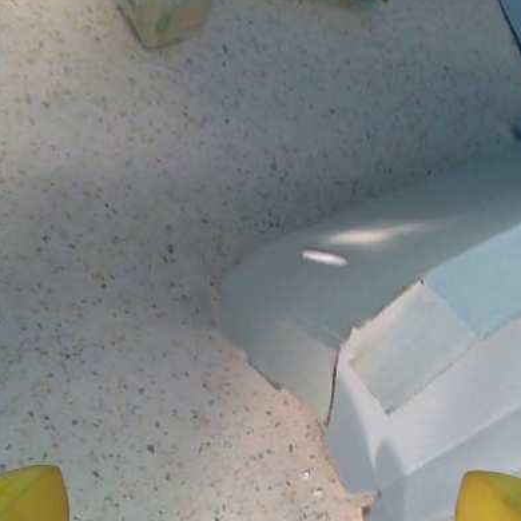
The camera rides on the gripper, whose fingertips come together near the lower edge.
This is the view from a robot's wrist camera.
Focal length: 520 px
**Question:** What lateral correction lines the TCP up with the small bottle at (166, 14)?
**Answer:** Left: 5.4cm

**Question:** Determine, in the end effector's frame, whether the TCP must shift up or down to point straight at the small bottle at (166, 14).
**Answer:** Up

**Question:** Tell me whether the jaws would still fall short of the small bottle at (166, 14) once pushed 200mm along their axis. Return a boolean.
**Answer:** True

